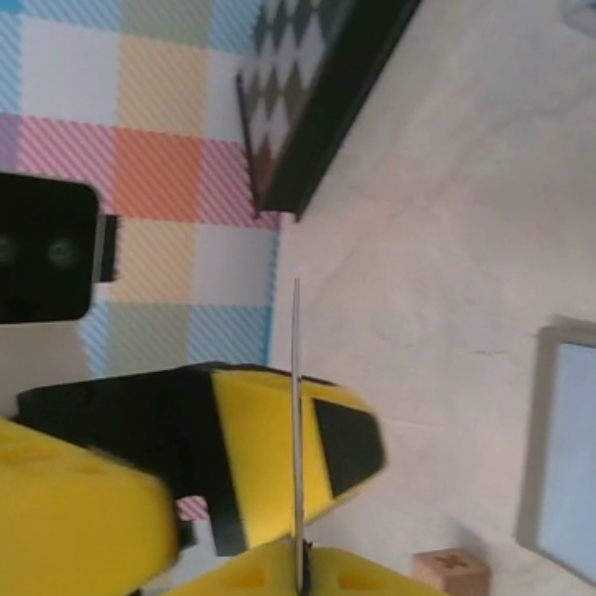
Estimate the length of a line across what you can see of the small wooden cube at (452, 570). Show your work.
Physical size ≈ 4.2 cm
Edge pixels: (414, 553), (490, 587)
Size in the image = sqrt((490 - 414)^2 + (587 - 553)^2) = 83 px
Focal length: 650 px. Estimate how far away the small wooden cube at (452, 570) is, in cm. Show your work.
Depth = focal length * physical size / size in the image = 650 * 4.2 / 83 = 32.9 cm
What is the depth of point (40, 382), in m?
0.20
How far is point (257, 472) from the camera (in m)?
0.20
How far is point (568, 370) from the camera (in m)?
0.29
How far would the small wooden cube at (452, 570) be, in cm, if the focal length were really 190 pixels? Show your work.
Depth = focal length * physical size / size in the image = 190 * 4.2 / 83 = 9.6 cm
